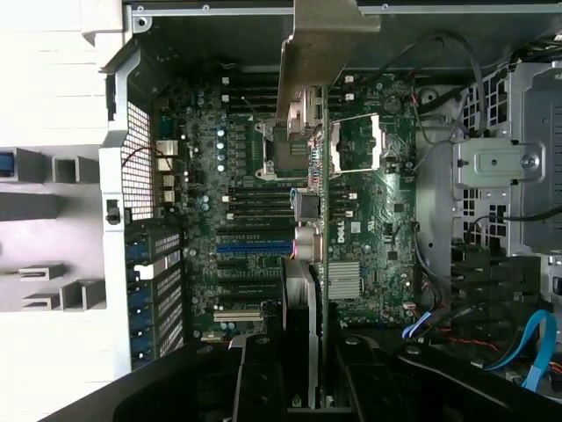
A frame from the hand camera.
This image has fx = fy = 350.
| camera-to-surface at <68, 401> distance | 44 cm |
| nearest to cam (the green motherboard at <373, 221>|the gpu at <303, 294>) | the gpu |
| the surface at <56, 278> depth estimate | 43 cm |
